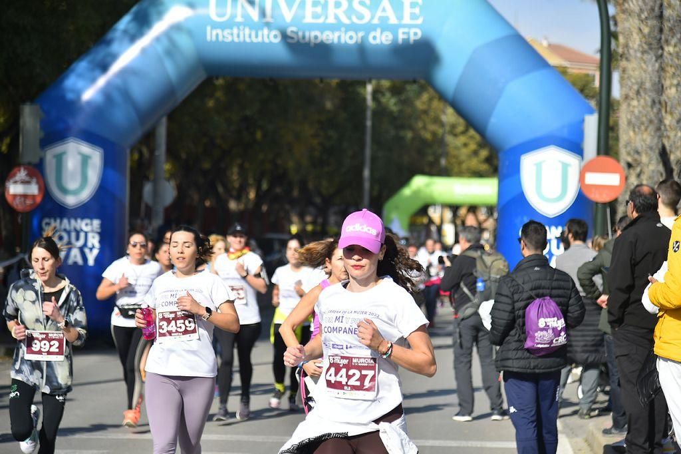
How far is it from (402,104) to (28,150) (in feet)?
132

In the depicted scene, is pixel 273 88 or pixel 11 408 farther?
pixel 273 88

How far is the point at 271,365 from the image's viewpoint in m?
14.1

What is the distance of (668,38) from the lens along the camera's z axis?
11.9 metres

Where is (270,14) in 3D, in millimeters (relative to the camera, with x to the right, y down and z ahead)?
(-1035, -3124, 15477)

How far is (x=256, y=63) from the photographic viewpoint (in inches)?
621

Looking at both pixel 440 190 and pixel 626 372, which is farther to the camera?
pixel 440 190

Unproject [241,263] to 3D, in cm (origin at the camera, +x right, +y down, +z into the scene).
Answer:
(-99, 36, 1041)

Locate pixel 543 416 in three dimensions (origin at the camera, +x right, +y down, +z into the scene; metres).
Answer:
(1.30, 1.21, 6.74)

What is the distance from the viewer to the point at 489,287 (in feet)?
32.7

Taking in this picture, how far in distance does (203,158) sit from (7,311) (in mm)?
29238

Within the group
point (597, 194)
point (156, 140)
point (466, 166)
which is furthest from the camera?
point (466, 166)

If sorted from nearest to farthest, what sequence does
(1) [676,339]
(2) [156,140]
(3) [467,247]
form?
1. (1) [676,339]
2. (3) [467,247]
3. (2) [156,140]

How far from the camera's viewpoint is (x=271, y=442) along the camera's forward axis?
8.71 metres

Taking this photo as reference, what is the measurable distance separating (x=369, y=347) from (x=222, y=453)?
13.3ft

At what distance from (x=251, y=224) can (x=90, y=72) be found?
35079 millimetres

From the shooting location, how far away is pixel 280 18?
1549cm

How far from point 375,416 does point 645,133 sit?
8.62 m

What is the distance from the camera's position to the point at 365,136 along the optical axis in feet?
158

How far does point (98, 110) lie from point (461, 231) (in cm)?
701

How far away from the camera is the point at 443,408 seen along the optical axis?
10.8 m

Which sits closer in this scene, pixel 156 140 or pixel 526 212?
pixel 526 212

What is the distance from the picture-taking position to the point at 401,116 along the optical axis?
53.4 metres
